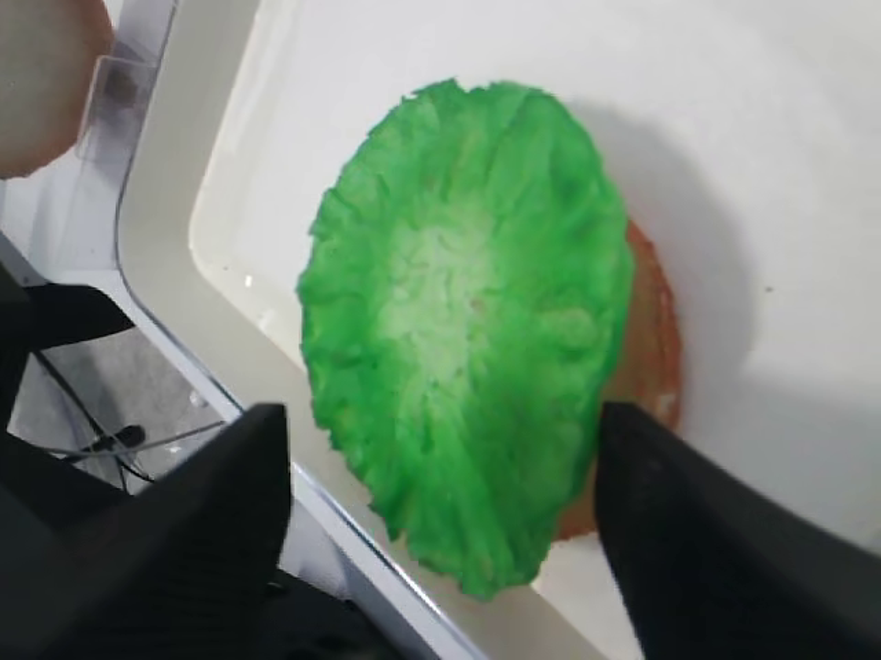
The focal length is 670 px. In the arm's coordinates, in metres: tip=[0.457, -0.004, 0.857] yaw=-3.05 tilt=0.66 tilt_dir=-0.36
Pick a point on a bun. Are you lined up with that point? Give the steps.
Bun: pixel (661, 345)
Spot straight below the gripper: (467, 435)
Offset right in the image: about 0.021 m
Offset up in the image: about 0.012 m
Image right, in the arm's axes = (cos(yaw), sin(yaw)) = (cos(-3.05), sin(-3.05)) = (-0.996, -0.091)
Image up, in the arm's axes = (-sin(yaw), cos(yaw)) = (0.091, -0.996)
Move = offset right * image right + offset up * image up = 0.021 * (-0.996, -0.091) + 0.012 * (0.091, -0.996) = (-0.020, -0.014) m
Goal = tip + move = (0.457, -0.004) + (-0.020, -0.014) = (0.437, -0.018) m
Distance to move = sqrt((-0.020)^2 + (-0.014)^2) = 0.024 m
Lined up (within 0.02 m)? 0.024 >= 0.02, so no
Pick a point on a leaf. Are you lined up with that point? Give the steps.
Leaf: pixel (461, 316)
Spot straight below the gripper: (467, 435)
Offset right in the image: about -0.003 m
Offset up in the image: about 0.022 m
Image right, in the arm's axes = (cos(yaw), sin(yaw)) = (cos(-3.05), sin(-3.05)) = (-0.996, -0.091)
Image up, in the arm's axes = (-sin(yaw), cos(yaw)) = (0.091, -0.996)
Move = offset right * image right + offset up * image up = -0.003 * (-0.996, -0.091) + 0.022 * (0.091, -0.996) = (0.005, -0.022) m
Goal = tip + move = (0.457, -0.004) + (0.005, -0.022) = (0.462, -0.026) m
Distance to move = sqrt(0.005^2 + (-0.022)^2) = 0.023 m
Lined up (within 0.02 m)? 0.023 >= 0.02, so no
